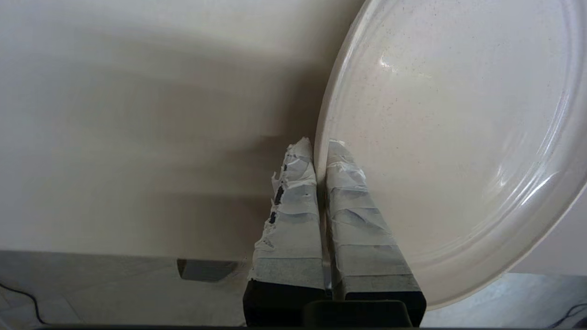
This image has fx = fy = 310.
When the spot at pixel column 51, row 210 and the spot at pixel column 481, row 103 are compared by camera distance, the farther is the spot at pixel column 481, row 103.
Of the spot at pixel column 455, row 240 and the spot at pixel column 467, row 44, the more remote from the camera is the spot at pixel column 455, row 240.
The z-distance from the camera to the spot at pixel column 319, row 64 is 14.2 cm.
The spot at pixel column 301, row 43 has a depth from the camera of 13.6 cm.
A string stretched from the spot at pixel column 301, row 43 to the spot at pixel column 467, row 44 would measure 8.8 cm.
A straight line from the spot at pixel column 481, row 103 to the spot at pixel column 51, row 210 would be 23.3 cm long.
